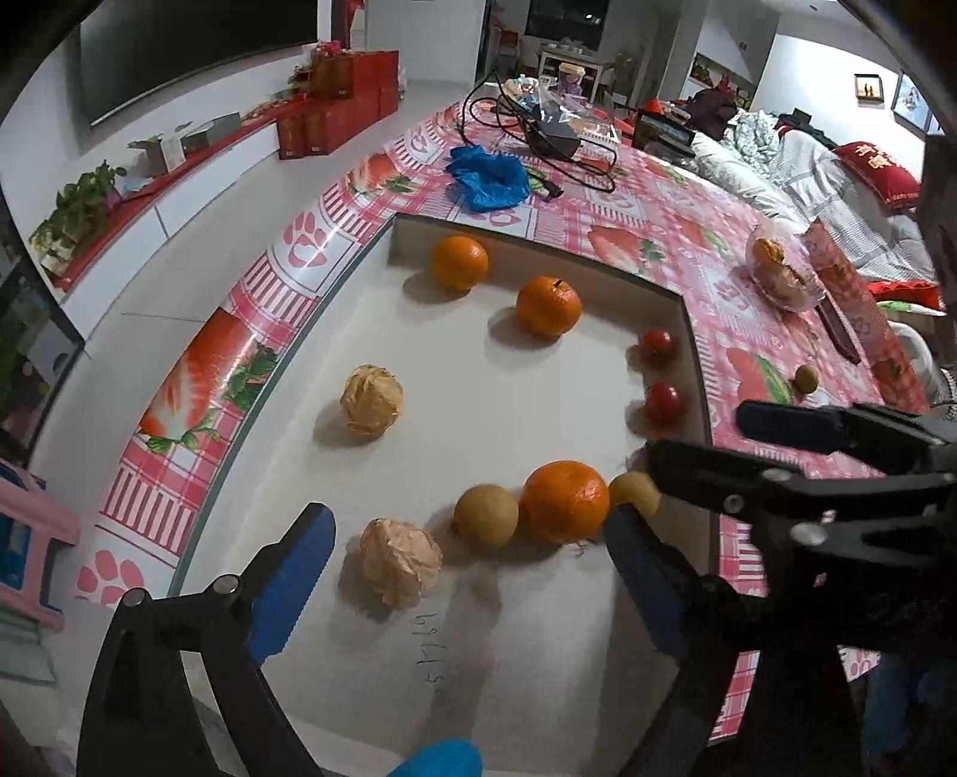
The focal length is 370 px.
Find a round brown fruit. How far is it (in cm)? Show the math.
Pixel: (486, 511)
Opposite edges: (463, 493), (510, 540)
Apparent size = √((510 − 463)² + (540 − 493)²) = 66 px
True size ≈ 2.6 cm
Depth = focal length × true size / apparent size = 370 × 2.6 / 66 = 14.6 cm
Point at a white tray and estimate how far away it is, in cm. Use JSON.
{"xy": [553, 675], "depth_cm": 11.9}
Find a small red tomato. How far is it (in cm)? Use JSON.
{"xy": [663, 400], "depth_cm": 17.9}
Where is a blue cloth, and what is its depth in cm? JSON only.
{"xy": [493, 181], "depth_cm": 31.3}
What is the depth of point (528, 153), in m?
0.406
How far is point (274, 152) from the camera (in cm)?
147.2
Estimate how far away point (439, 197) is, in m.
0.302
